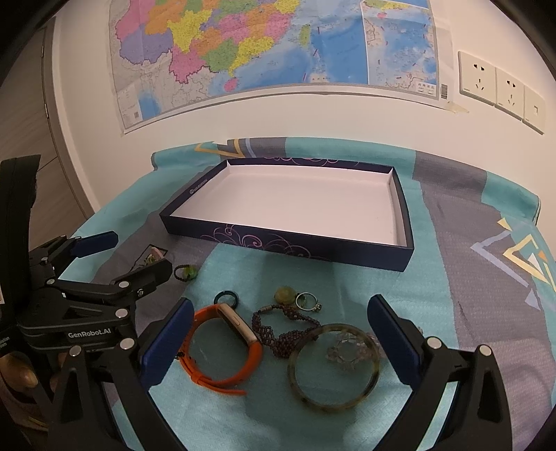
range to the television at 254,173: not in view
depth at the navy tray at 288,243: 20 cm
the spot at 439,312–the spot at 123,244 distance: 40 cm
